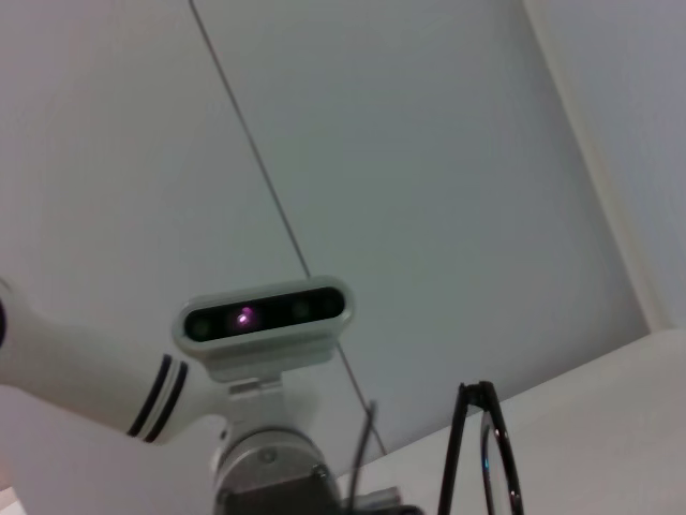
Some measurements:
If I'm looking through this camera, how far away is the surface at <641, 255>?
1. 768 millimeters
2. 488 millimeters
1.

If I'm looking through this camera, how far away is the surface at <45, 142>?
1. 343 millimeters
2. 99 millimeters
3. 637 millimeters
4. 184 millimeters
3.

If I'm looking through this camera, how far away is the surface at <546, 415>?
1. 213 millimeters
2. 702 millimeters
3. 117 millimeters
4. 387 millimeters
2.

